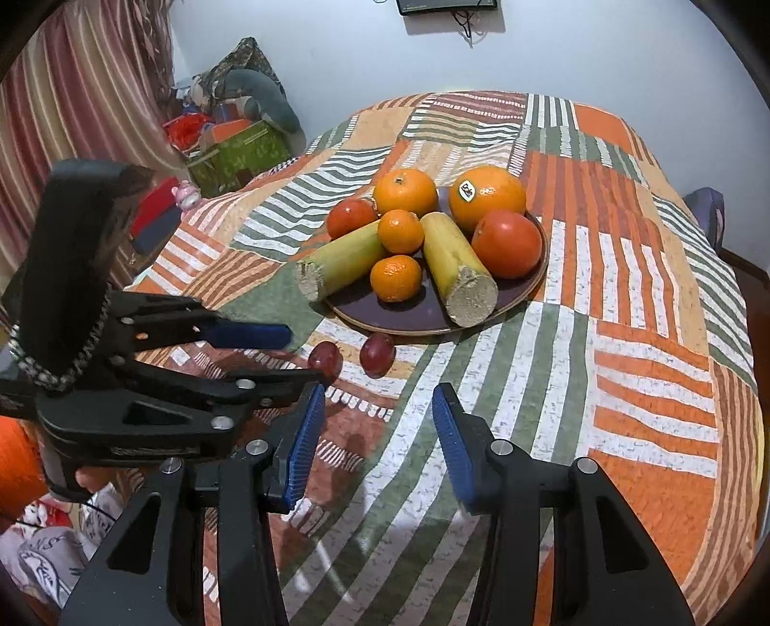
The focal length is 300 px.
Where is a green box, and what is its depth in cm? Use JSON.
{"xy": [258, 149], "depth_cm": 130.6}
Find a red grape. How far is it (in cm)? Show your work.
Position in the image: (325, 357)
Edges: (313, 349), (341, 370)
Span in pixels = √((341 − 313)² + (370 − 349)²) = 35 px
Actual span ≈ 2.3 cm
Depth = focal length × actual span / span in pixels = 300 × 2.3 / 35 = 19.7 cm
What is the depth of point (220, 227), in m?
0.37
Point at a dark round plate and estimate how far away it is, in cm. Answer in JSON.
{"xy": [421, 316], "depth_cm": 20.0}
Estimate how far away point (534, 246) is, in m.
0.17
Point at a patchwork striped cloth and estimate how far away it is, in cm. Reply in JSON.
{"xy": [624, 364], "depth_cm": 14.0}
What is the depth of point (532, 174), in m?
0.30
